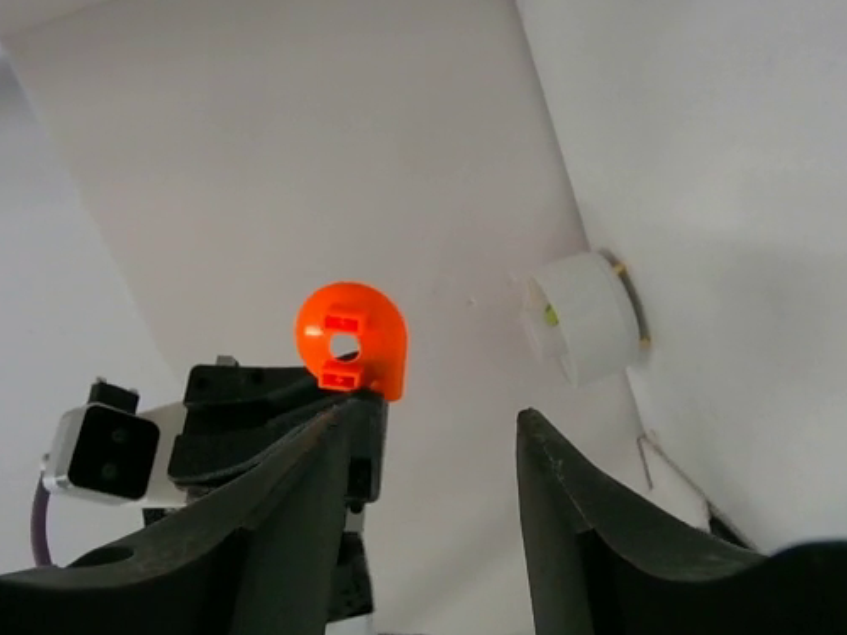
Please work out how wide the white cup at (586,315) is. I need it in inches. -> Roughly 5.0 in
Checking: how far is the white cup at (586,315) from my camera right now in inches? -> Roughly 28.4 in
